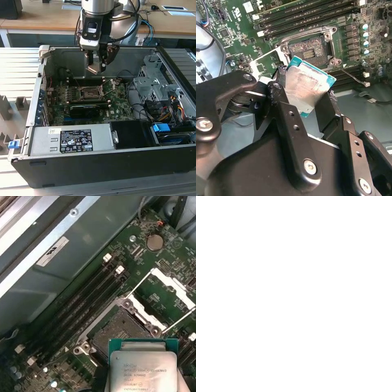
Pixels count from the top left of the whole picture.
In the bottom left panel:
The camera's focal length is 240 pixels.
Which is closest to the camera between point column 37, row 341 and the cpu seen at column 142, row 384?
It looks like the cpu seen at column 142, row 384 is nearer.
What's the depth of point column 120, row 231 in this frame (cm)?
Depth: 30 cm.
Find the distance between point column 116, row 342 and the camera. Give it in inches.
Depth: 6 in.
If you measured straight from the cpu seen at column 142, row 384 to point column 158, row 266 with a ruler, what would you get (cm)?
Around 17 cm.
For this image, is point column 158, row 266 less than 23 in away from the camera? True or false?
True
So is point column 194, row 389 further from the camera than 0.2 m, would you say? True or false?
False
